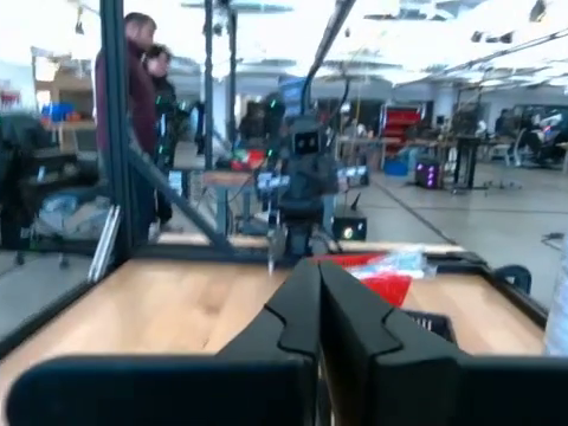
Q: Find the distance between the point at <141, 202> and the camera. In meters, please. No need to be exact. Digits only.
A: 0.81
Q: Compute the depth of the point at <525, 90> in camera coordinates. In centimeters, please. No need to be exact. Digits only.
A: 493
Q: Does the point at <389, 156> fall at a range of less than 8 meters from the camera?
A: yes
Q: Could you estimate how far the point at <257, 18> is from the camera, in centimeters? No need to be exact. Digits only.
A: 407
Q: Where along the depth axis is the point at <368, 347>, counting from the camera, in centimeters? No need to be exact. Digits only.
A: 6
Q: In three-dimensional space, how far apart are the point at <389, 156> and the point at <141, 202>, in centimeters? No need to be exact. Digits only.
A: 473
